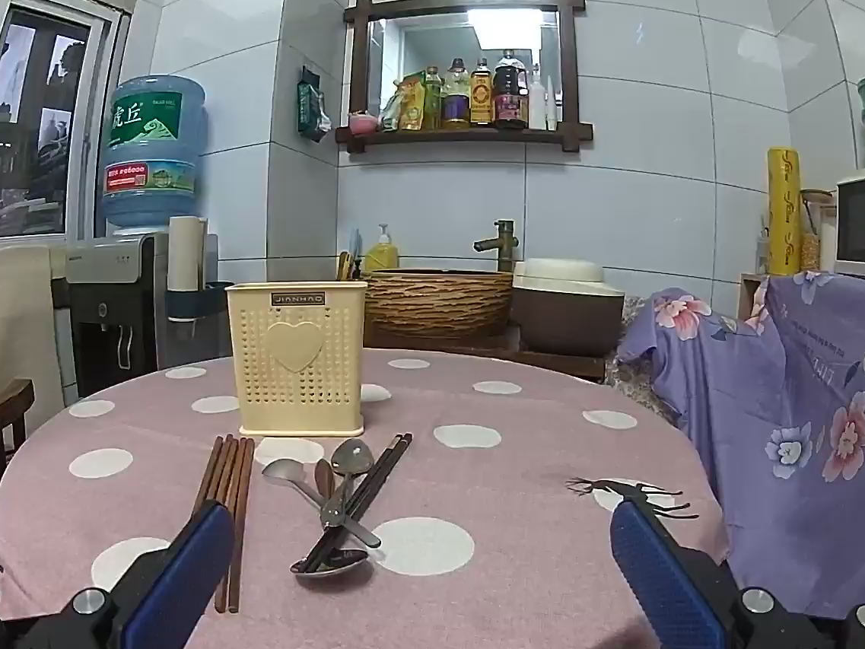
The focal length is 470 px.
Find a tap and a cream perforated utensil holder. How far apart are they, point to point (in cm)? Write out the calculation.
Tap: pixel (502, 243), depth ≈ 124.3 cm
Cream perforated utensil holder: pixel (299, 335), depth ≈ 44.6 cm
Difference across the image ≈ 46.4 cm
Depth difference = 124.3 − 44.6 = 79.7 cm
Distance = √(difference across the image² + depth difference²) = √(46.4² + 79.7²) = 92.2 cm
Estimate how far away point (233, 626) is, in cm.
20.6
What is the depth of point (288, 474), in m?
0.380
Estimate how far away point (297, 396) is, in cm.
46.5
